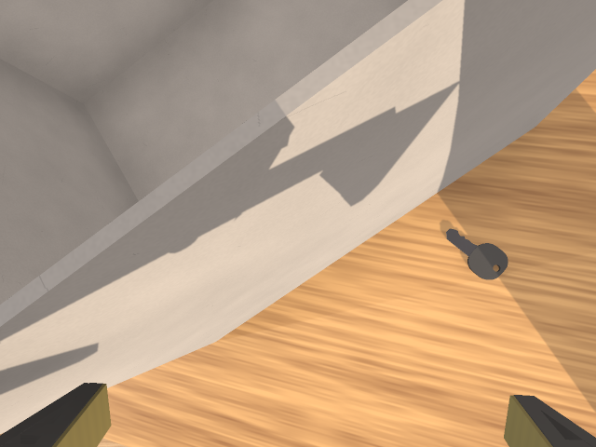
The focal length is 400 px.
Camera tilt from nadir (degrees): 14
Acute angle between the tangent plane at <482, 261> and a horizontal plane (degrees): 0
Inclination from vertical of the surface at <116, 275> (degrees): 0
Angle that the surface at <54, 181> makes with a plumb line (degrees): 0
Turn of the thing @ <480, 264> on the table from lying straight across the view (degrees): 41
